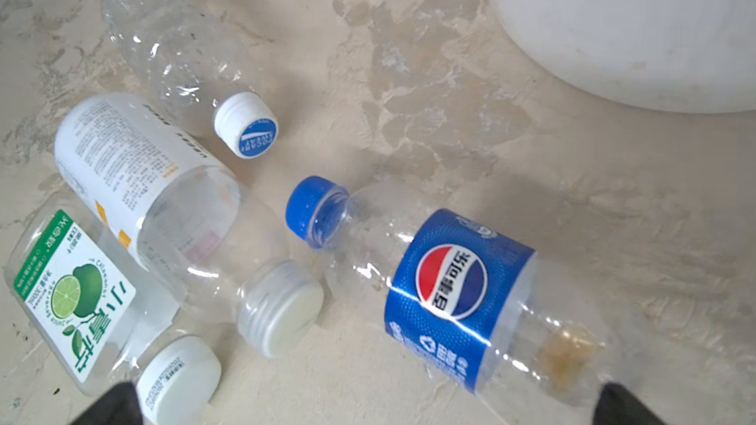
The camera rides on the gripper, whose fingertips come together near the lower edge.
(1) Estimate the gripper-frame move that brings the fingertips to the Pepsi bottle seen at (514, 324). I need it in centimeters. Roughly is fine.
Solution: Move the gripper 5 cm right, 4 cm down and 6 cm forward.
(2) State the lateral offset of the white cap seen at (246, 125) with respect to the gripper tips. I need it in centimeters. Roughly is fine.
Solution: I'd say 7 cm left.
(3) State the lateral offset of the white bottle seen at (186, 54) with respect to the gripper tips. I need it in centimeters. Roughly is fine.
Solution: I'd say 11 cm left.
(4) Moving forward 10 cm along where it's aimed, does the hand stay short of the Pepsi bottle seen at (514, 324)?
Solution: no
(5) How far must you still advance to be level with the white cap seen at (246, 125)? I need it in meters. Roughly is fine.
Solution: 0.18 m more.
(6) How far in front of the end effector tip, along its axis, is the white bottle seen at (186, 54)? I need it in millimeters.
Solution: 207 mm forward.
